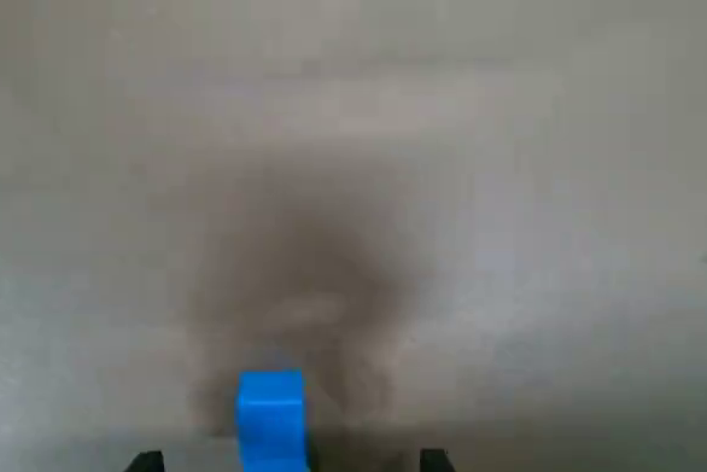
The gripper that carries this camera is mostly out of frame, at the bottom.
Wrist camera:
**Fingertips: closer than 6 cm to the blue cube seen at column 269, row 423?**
yep

